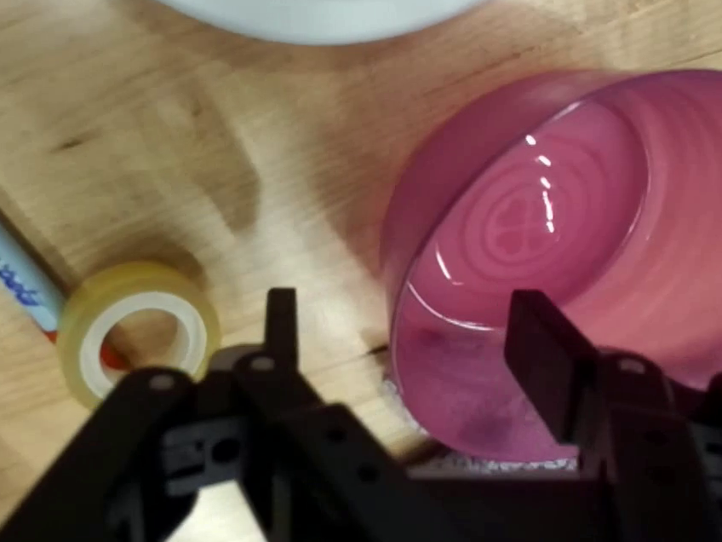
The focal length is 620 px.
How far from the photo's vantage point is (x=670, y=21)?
0.608ft

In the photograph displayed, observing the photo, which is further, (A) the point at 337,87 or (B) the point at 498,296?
(B) the point at 498,296

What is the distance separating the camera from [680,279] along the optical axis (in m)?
0.21

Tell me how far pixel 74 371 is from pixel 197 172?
0.214ft

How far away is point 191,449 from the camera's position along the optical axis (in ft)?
0.36

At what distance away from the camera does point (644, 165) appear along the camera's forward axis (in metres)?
0.20

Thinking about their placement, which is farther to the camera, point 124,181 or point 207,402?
point 124,181

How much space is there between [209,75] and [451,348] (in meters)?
0.12

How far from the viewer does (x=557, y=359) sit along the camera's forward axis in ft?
0.47

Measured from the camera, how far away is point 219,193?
175 millimetres

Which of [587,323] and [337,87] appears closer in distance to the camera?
[337,87]

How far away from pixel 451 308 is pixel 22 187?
0.14 m

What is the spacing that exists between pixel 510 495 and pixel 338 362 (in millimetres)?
131

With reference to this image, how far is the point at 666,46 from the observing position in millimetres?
189

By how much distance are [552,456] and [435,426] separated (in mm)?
49

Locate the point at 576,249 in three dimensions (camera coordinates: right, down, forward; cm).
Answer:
(7.1, -0.7, 21.6)

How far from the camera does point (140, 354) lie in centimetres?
19.6

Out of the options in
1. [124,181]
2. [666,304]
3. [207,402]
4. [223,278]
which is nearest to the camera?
[207,402]

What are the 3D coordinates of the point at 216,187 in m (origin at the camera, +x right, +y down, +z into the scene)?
(-0.041, -0.024, 0.174)

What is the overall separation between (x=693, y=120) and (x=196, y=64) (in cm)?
13.1

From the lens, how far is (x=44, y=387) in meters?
0.19

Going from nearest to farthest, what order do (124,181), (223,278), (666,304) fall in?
(124,181) < (223,278) < (666,304)

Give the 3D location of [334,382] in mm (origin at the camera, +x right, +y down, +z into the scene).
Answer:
(-10, 40, 226)
